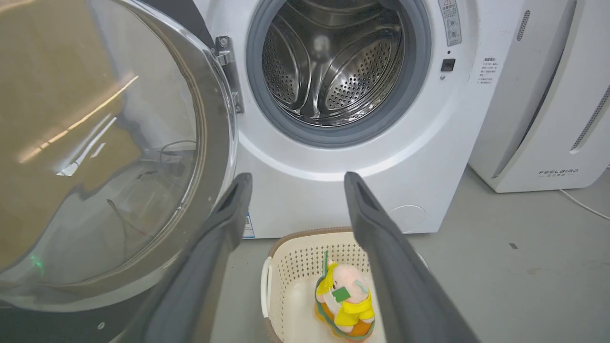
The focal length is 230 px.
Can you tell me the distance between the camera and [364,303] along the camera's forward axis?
0.411m

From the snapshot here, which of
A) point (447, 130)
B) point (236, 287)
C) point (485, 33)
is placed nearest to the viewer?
point (485, 33)

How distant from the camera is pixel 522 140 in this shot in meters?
0.687

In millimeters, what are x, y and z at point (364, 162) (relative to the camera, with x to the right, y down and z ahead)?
(143, -6, 536)

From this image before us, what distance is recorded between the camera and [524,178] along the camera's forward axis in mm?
747

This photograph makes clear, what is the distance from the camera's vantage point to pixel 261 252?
660 millimetres

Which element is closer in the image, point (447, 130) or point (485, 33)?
point (485, 33)

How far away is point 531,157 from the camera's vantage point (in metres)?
0.694

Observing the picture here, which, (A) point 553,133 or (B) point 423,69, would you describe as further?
(A) point 553,133

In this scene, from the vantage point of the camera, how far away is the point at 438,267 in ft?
1.936

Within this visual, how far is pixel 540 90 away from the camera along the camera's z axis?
60.7 cm

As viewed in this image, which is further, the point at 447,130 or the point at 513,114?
the point at 513,114

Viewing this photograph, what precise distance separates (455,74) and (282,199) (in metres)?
0.453

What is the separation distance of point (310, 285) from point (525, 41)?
2.949 feet

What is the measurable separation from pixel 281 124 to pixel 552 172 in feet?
2.986

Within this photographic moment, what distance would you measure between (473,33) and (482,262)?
561mm

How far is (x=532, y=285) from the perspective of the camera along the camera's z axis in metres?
0.533

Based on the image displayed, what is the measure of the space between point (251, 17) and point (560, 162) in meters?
1.001

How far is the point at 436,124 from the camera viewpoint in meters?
0.477

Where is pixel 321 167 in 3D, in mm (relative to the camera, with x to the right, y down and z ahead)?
(45, 7, 543)

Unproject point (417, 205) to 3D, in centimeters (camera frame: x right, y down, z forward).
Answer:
(29.4, 10.2, 58.8)

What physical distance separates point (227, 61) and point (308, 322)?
1.814ft

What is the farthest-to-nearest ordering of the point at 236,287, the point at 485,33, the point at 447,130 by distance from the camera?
the point at 236,287
the point at 447,130
the point at 485,33
